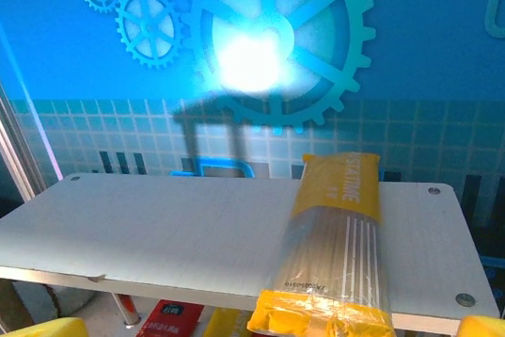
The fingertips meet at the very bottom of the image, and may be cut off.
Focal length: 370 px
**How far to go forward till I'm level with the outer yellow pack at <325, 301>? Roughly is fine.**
Roughly 0.11 meters ahead of the tips.

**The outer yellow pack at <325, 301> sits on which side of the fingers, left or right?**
My answer: right.

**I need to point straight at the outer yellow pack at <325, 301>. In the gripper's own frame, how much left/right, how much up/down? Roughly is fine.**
Move 0.04 meters to the right and 0.09 meters down.

